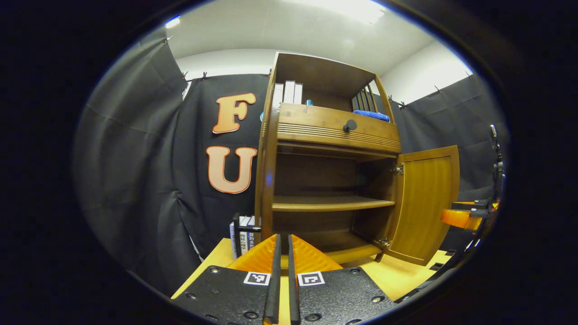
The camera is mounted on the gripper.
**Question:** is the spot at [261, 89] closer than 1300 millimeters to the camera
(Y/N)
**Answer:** Y

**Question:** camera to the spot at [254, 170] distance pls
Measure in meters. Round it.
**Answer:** It's about 0.86 meters away.

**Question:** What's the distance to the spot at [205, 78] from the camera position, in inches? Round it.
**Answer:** 34 inches from the camera.

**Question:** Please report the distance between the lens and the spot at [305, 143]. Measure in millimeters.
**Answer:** The depth is 454 millimeters.

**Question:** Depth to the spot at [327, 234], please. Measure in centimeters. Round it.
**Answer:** It's about 80 centimeters away.

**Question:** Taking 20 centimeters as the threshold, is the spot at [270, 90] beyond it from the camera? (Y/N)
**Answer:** Y

